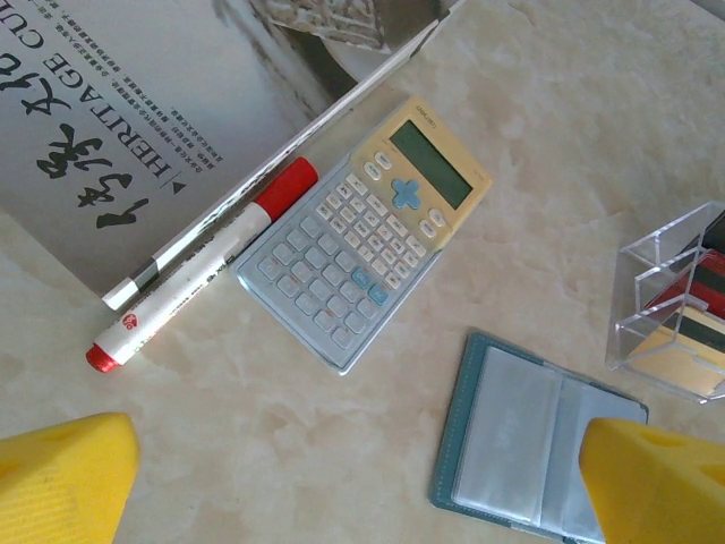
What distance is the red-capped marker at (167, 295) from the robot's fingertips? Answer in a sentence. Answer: The distance from the fingertips to the red-capped marker is 14 centimetres.
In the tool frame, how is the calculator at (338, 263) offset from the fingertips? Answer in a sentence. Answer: Move the gripper 1 centimetre to the left, 3 centimetres down and 15 centimetres forward.
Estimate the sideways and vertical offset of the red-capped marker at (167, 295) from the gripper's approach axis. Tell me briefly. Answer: You'd move 9 centimetres to the left and 3 centimetres down.
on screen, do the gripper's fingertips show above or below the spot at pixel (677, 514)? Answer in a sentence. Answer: The gripper's fingertips appear above the spot at pixel (677, 514) in the camera image.
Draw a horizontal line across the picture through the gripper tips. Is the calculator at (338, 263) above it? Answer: Yes.
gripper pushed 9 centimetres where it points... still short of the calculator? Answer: yes
